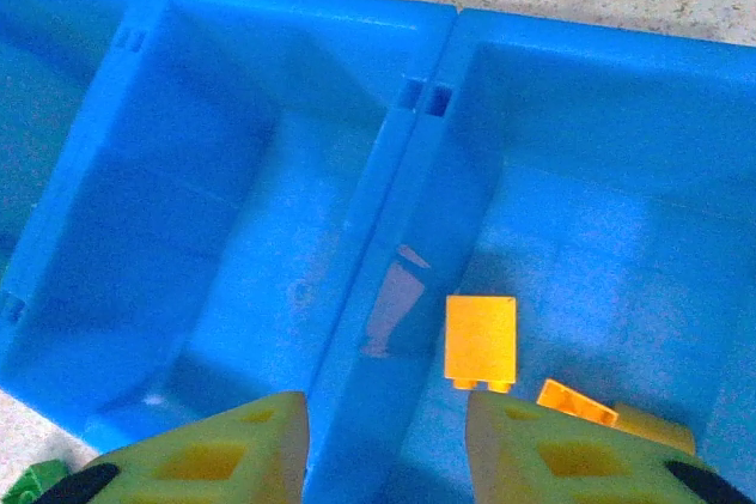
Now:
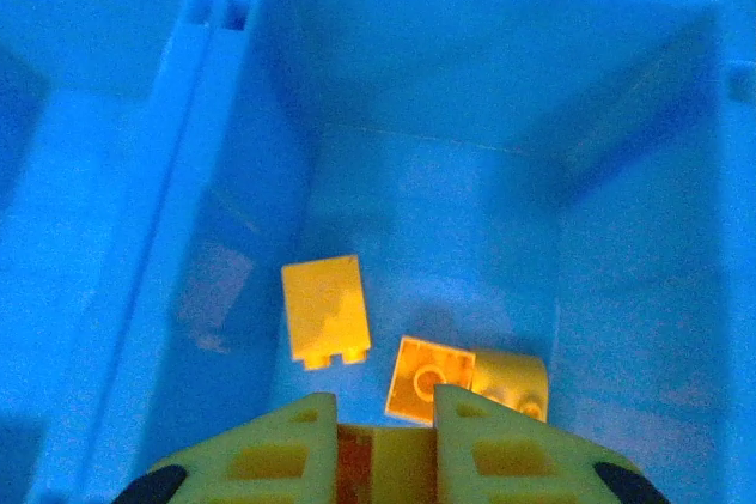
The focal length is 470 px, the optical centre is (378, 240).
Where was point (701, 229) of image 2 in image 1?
out of view
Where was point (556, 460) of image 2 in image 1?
on the gripper
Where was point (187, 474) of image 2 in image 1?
on the gripper
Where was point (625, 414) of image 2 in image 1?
out of view
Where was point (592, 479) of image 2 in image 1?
on the gripper
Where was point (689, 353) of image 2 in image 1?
out of view
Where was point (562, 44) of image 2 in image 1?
out of view
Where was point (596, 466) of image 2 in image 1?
on the gripper
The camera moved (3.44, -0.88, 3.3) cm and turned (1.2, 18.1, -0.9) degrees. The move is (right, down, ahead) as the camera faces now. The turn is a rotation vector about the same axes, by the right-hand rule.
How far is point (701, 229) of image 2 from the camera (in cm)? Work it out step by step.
Match in image 1: out of view, so can't triangulate
Depth by eye ≈ 12.6 cm
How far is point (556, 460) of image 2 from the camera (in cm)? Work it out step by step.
Match in image 1: it moves with the camera, so can't triangulate
Depth by eye ≈ 6.3 cm
